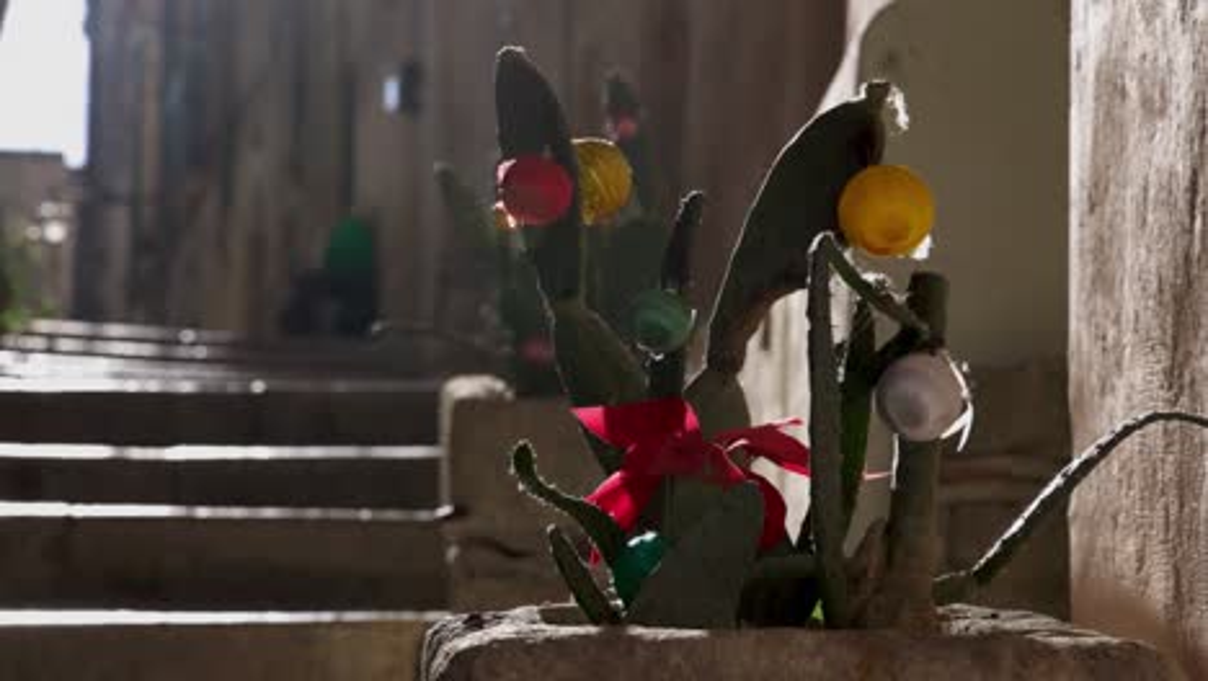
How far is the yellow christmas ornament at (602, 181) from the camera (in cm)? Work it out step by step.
Edges: (589, 137), (601, 223)
Physical span ≈ 6.4 cm
Span in pixels = sqrt((601 - 589)^2 + (223 - 137)^2) = 87 px
Focal length ≈ 3510 px
Depth = focal length * physical span / span in pixels = 3510 * 6.4 / 87 = 258.2 cm
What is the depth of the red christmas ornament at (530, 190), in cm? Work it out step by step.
Edges: (496, 191), (574, 191)
Physical span ≈ 5.4 cm
Span in pixels = 574 - 496 = 78 px
Depth = focal length * physical span / span in pixels = 3510 * 5.4 / 78 = 243.0 cm
